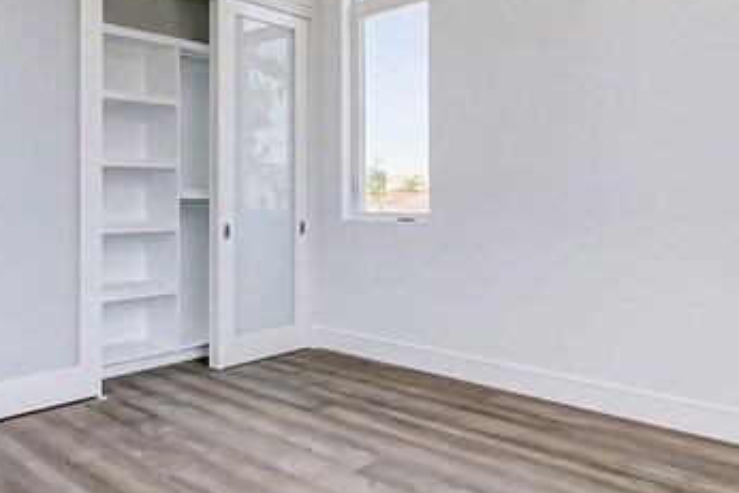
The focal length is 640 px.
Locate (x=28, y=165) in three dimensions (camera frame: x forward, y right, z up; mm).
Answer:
(3131, -1772, 422)

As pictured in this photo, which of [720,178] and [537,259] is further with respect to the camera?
[537,259]

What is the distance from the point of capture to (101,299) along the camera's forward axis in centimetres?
358

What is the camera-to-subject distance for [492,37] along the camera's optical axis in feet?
12.8

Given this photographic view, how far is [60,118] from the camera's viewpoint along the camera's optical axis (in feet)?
10.6

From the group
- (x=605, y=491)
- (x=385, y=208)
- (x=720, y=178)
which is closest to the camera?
(x=605, y=491)

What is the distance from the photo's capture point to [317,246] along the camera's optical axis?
4875mm

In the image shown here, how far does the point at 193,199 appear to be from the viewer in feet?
14.9

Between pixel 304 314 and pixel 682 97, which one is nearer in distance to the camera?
pixel 682 97

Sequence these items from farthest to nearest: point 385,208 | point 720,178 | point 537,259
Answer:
point 385,208 → point 537,259 → point 720,178

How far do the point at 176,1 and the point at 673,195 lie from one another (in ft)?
10.9

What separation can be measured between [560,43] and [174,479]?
117 inches

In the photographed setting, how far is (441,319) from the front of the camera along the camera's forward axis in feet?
14.0

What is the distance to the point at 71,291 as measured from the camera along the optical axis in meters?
3.38

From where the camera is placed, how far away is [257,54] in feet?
14.3

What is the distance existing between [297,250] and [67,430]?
2.14 m

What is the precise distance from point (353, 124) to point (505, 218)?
4.63 ft

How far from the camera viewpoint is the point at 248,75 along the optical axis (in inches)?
170

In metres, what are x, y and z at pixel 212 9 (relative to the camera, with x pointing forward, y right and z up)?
(4.08, -1.05, 1.58)

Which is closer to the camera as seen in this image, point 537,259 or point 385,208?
point 537,259

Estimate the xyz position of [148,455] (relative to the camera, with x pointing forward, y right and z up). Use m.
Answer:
(2.82, -0.99, -0.92)

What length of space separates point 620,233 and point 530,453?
4.14 feet

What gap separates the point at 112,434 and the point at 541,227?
8.38 ft
